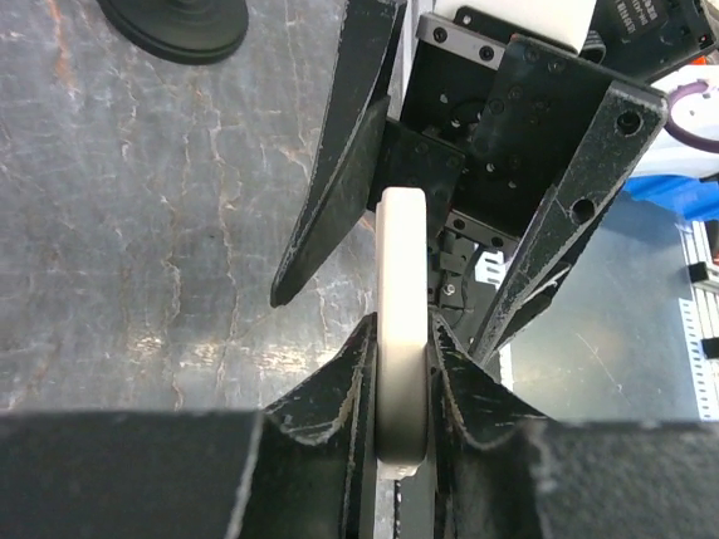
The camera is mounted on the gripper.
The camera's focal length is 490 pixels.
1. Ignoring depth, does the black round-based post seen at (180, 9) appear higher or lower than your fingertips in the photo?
Higher.
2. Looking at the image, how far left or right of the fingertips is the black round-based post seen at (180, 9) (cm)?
Left by 17.5 cm.
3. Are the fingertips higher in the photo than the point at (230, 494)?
Yes.
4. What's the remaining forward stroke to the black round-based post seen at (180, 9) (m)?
0.312 m.
